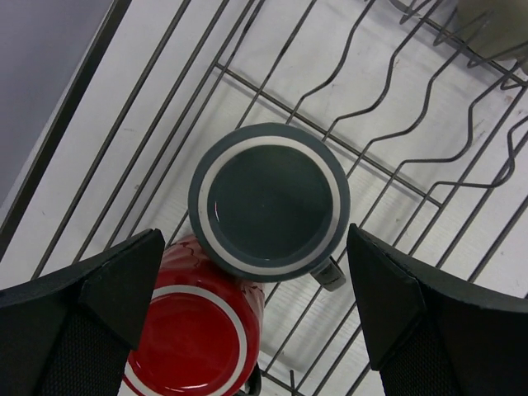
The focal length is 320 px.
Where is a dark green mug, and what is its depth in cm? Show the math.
Pixel: (268, 202)
Edges: (243, 277), (295, 127)
Size in the image = √((295 − 243)² + (277 − 127)²) = 159 px
Real size ≈ 7.9 cm
Distance = focal length × real size / size in the image = 320 × 7.9 / 159 = 15.9 cm
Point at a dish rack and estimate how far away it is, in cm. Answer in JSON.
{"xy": [330, 134], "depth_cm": 26.4}
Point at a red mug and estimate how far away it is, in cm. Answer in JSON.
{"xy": [194, 330], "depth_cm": 16.7}
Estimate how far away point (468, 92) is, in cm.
26.0
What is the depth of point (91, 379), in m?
0.09
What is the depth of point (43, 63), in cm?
26.4
